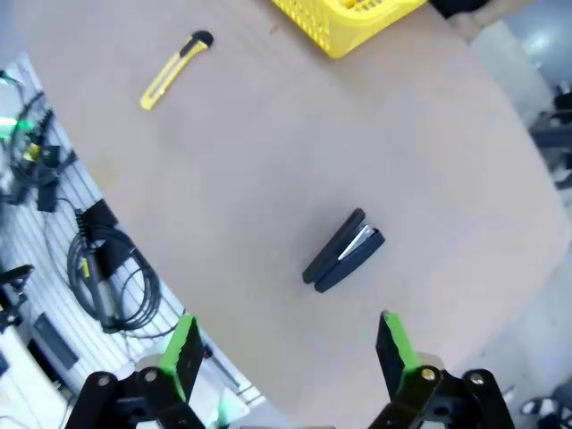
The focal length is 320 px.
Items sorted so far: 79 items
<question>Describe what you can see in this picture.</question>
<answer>Your two gripper fingers with green pads are above a light brown table holding a black stapler, a yellow utility knife and part of a yellow basket, with coiled black cables on a metal frame to the left.</answer>
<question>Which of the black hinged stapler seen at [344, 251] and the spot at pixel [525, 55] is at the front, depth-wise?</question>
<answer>the black hinged stapler seen at [344, 251]</answer>
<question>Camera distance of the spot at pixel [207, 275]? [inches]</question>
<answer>about 18 inches</answer>
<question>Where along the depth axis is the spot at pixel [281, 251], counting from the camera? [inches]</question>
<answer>about 17 inches</answer>
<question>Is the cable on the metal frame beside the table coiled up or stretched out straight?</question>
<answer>The black cable is coiled up in loops.</answer>
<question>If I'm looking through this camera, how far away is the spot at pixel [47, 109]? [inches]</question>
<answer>about 22 inches</answer>
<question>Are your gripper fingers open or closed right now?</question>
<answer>My gripper is open, with a wide gap between the fingers.</answer>
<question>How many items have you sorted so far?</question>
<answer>79 items</answer>
